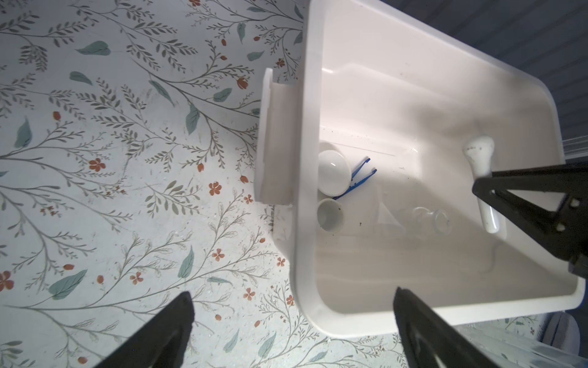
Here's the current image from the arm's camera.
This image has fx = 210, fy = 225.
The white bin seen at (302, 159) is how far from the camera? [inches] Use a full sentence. Seen from the camera, the white bin seen at (302, 159) lies at a depth of 5.0 in.
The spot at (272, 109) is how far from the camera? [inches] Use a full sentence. Seen from the camera, the spot at (272, 109) lies at a depth of 6.0 in.
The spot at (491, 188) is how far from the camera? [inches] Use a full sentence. Seen from the camera, the spot at (491, 188) lies at a depth of 7.9 in.
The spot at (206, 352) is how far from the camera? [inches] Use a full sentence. Seen from the camera, the spot at (206, 352) lies at a depth of 9.6 in.
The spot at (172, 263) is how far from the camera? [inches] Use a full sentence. Seen from the camera, the spot at (172, 263) lies at a depth of 9.6 in.
